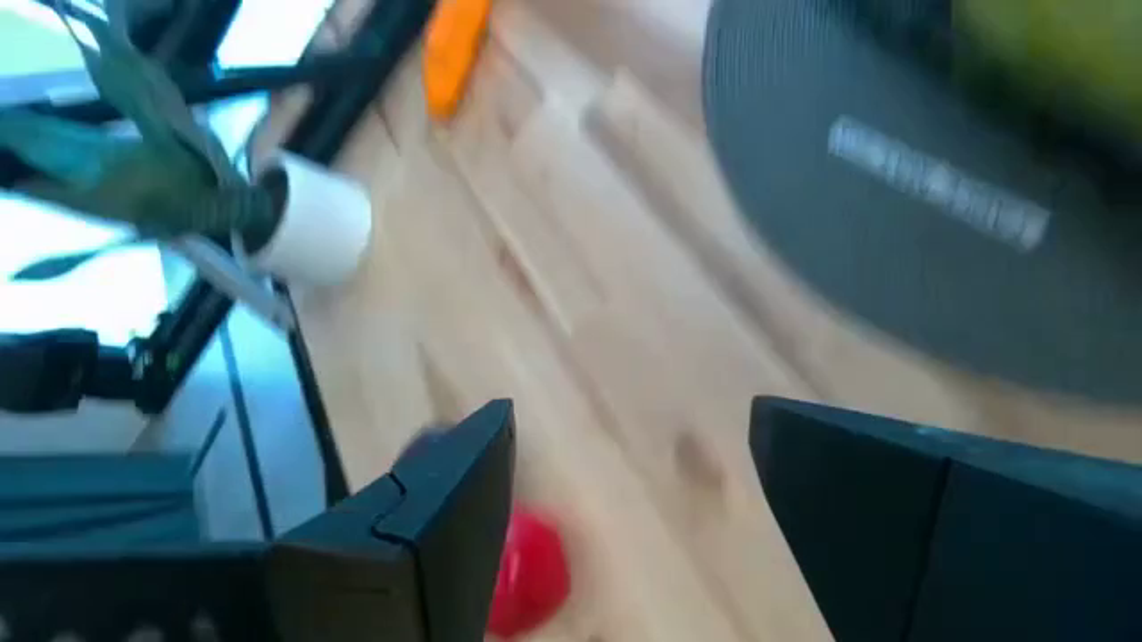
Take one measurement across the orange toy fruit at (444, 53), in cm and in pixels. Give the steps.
True span ≈ 3.9 cm
Opposite edges: (424, 47), (474, 63)
Apparent span = √((474 - 424)² + (63 - 47)²) = 52 px
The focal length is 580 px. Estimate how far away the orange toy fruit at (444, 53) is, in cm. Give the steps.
Depth = focal length · true span / apparent span = 580 · 3.9 / 52 = 43.5 cm
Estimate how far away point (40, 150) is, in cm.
40.9
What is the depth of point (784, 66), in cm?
29.9
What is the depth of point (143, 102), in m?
0.39
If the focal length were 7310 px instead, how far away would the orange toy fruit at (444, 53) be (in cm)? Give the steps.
Depth = focal length · true span / apparent span = 7310 · 3.9 / 52 = 548.2 cm
